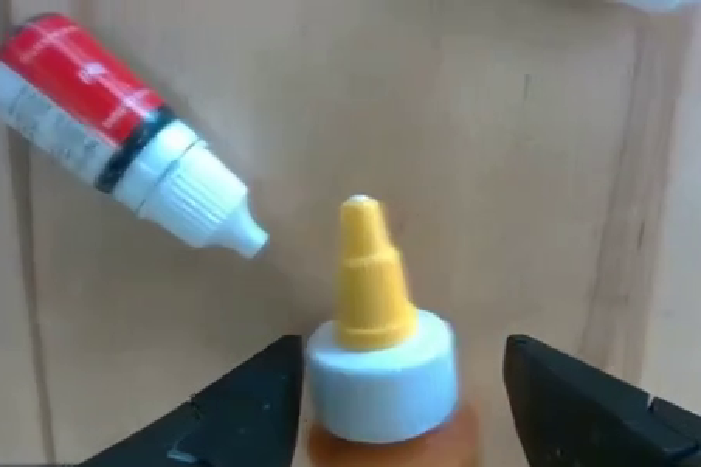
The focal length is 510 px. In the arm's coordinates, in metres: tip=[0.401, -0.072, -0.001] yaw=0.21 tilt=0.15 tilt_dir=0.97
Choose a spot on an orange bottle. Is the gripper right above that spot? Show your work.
Orange bottle: pixel (394, 432)
Where the gripper would land: (415, 363)
Offset right in the image ≈ -0.009 m
Offset up in the image ≈ -0.002 m
Image right, in the arm's axes = (cos(yaw), sin(yaw)) = (cos(0.21), sin(0.21)) = (0.978, 0.208)
Image up, in the arm's axes = (-sin(yaw), cos(yaw)) = (-0.208, 0.978)
Move = offset right · image right + offset up · image up = -0.009 · (0.978, 0.208) + (-0.002) · (-0.208, 0.978) = (-0.008, -0.004) m
New position = tip + move = (0.401, -0.072) + (-0.008, -0.004) = (0.393, -0.076) m
Distance to move = √((-0.008)² + (-0.004)²) = 0.009 m
Lined up (within 0.02 m)? 0.009 < 0.02, so yes
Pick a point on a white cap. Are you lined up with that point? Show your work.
White cap: pixel (177, 188)
Where the gripper would land: (415, 363)
Offset right in the image ≈ -0.044 m
Offset up in the image ≈ 0.039 m
Image right, in the arm's axes = (cos(yaw), sin(yaw)) = (cos(0.21), sin(0.21)) = (0.978, 0.208)
Image up, in the arm's axes = (-sin(yaw), cos(yaw)) = (-0.208, 0.978)
Move = offset right · image right + offset up · image up = -0.044 · (0.978, 0.208) + 0.039 · (-0.208, 0.978) = (-0.051, 0.029) m
New position = tip + move = (0.401, -0.072) + (-0.051, 0.029) = (0.350, -0.043) m
Distance to move = √((-0.051)² + 0.029²) = 0.059 m
Lined up (within 0.02 m)? 0.059 ≥ 0.02, so no
